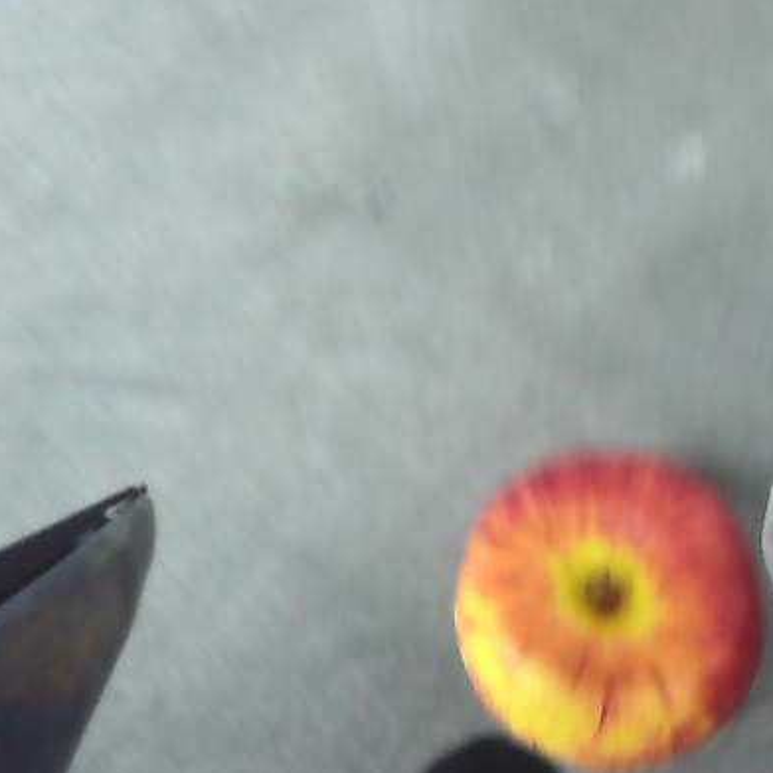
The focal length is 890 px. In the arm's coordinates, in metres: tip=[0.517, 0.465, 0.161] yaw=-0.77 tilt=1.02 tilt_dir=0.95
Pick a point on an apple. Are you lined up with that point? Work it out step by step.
Apple: at (611, 613)
Going straight down, the gripper lands at: (548, 640)
Offset right in the image ≈ 0.014 m
Offset up in the image ≈ 0.005 m
Image right, in the arm's axes = (cos(yaw), sin(yaw)) = (cos(-0.77), sin(-0.77)) = (0.718, -0.696)
Image up, in the arm's axes = (-sin(yaw), cos(yaw)) = (0.696, 0.718)
Move = offset right * image right + offset up * image up = 0.014 * (0.718, -0.696) + 0.005 * (0.696, 0.718) = (0.014, -0.006) m
Goal = tip + move = (0.517, 0.465) + (0.014, -0.006) = (0.531, 0.459) m
Length of the move = sqrt(0.014^2 + (-0.006)^2) = 0.015 m
Lined up (within 0.02 m)? 0.015 < 0.02, so yes
